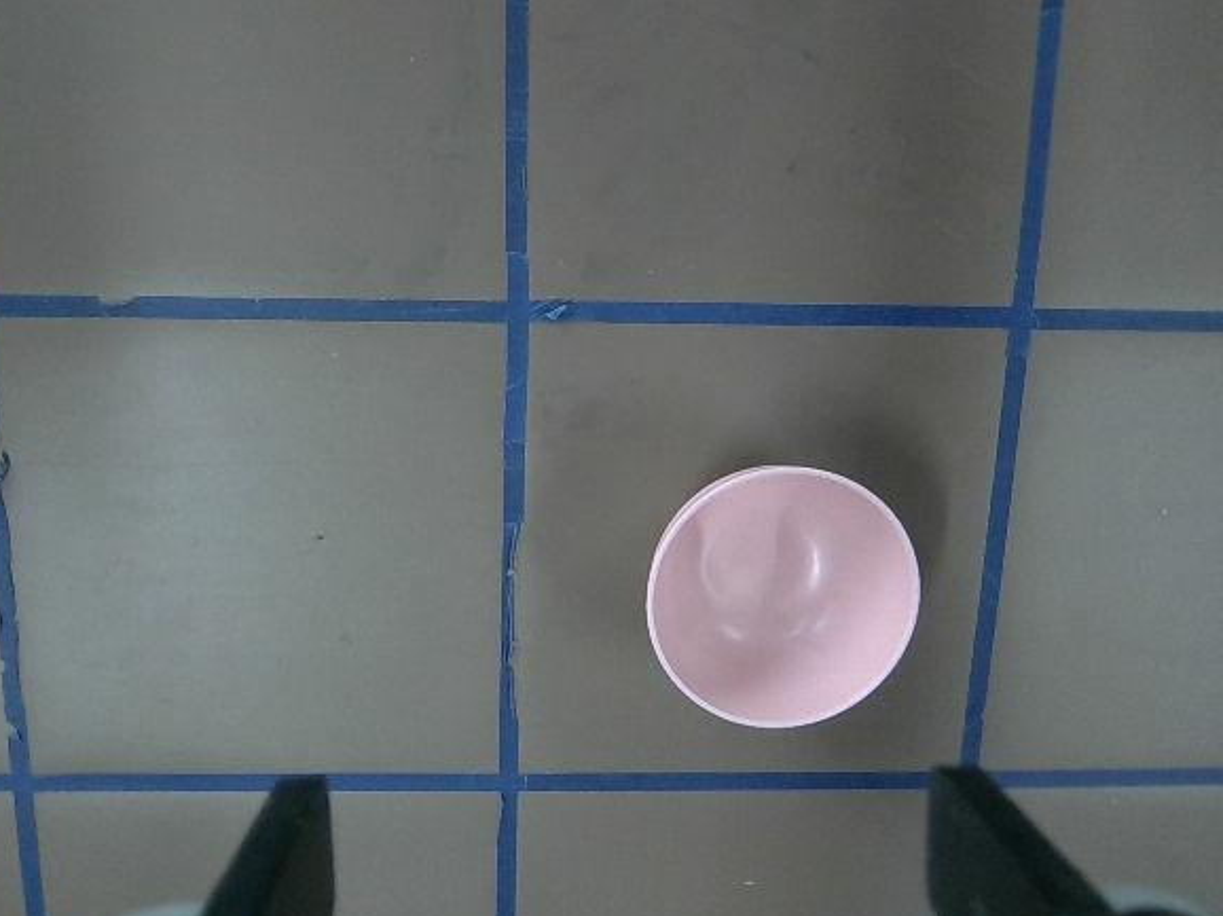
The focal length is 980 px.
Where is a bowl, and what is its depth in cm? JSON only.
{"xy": [783, 576], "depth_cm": 47.7}
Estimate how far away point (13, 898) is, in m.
0.500
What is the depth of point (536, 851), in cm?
50.3
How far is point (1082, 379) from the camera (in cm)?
46.3
